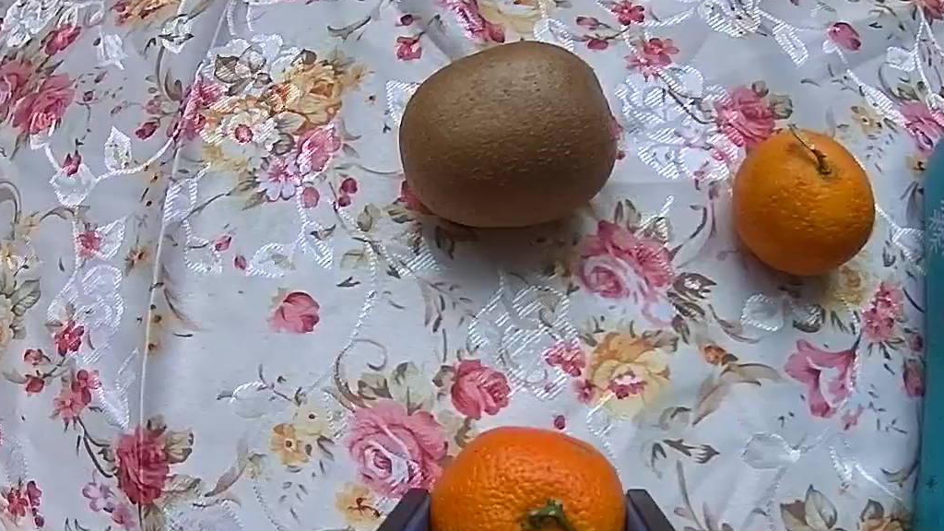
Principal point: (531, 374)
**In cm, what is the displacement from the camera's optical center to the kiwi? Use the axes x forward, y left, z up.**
16.3, 0.6, 5.2

